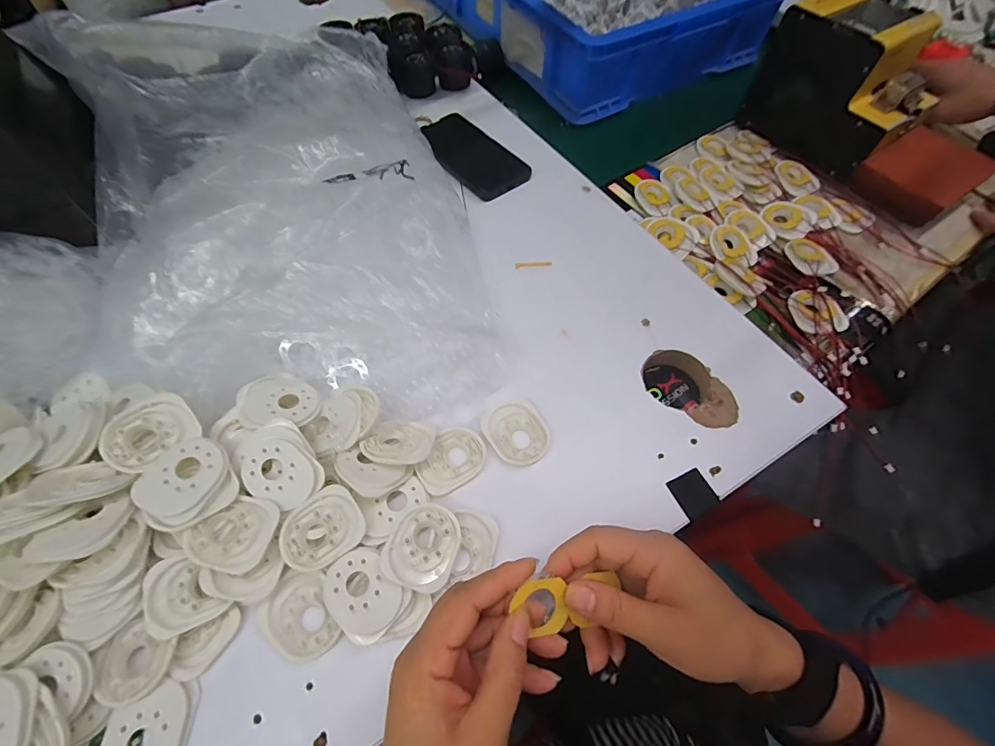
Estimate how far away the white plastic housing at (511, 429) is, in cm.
36.7
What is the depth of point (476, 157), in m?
0.553
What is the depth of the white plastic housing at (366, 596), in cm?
29.9
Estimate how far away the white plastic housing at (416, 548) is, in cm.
31.3
